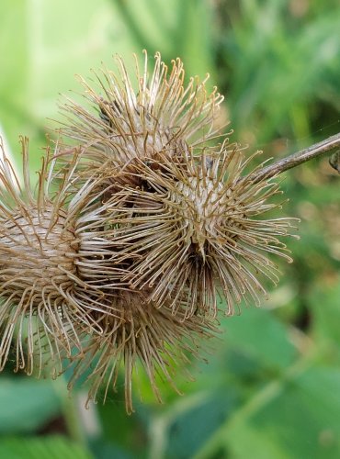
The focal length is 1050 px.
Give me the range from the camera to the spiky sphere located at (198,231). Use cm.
16.7
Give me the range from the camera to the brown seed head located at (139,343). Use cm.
18.1
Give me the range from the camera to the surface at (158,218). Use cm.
16.8
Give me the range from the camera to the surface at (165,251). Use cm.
16.8
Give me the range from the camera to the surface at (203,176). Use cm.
16.7
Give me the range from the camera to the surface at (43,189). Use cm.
17.4
